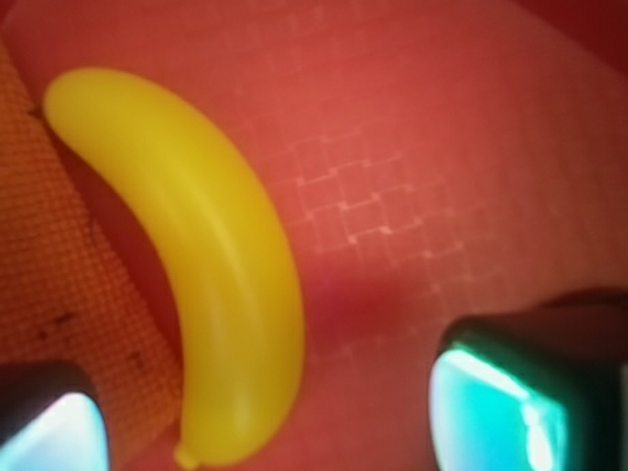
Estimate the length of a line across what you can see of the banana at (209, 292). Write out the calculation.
Real size: about 8.0 cm
Edges: (126, 72), (267, 443)
Apparent size = sqrt((267 - 126)^2 + (443 - 72)^2) = 397 px
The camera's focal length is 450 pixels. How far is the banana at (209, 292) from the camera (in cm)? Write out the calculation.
Distance = focal length * real size / apparent size = 450 * 8.0 / 397 = 9.1 cm
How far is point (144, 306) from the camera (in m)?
0.095
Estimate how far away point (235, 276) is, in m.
0.083
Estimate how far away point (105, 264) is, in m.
0.092
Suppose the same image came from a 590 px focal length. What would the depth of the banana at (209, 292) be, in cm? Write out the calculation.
Distance = focal length * real size / apparent size = 590 * 8.0 / 397 = 11.9 cm
